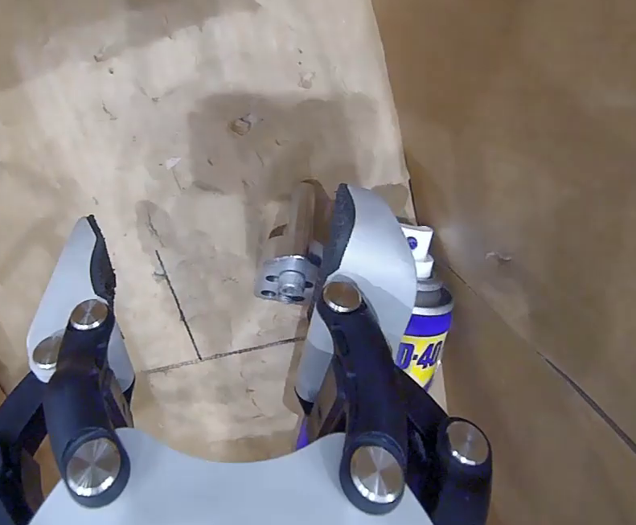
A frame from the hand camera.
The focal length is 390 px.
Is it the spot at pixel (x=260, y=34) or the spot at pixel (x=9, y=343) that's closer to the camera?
the spot at pixel (x=260, y=34)
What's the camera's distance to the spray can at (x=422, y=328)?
15.3 cm
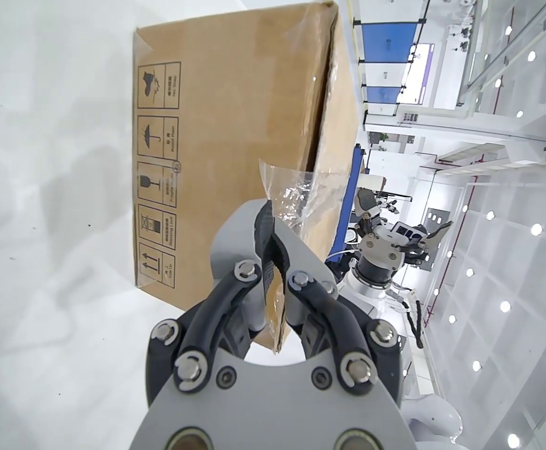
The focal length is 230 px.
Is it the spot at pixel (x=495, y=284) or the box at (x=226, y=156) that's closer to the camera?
the box at (x=226, y=156)
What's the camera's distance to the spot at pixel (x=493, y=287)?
497.4 cm
